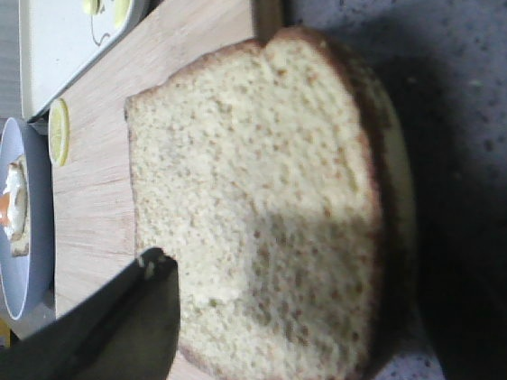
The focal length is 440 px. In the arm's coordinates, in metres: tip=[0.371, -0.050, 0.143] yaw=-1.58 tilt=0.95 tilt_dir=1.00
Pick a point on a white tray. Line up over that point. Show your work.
White tray: pixel (63, 40)
Spot straight below the gripper: (315, 274)
Offset right in the picture: about -0.373 m
Offset up in the picture: about 0.179 m
Picture right, in the arm's axes = (cos(yaw), sin(yaw)) = (cos(-1.58), sin(-1.58)) = (-0.009, -1.000)
Picture up, in the arm's axes = (-sin(yaw), cos(yaw)) = (1.000, -0.009)
Move = offset right * picture right + offset up * picture up = -0.373 * (-0.009, -1.000) + 0.179 * (1.000, -0.009) = (0.182, 0.371) m
Target = tip + move = (0.371, -0.050) + (0.182, 0.371) = (0.553, 0.321) m
Distance to move = sqrt(0.182^2 + 0.371^2) = 0.413 m
Lined up already (within 0.02 m)? 0.413 >= 0.02, so no
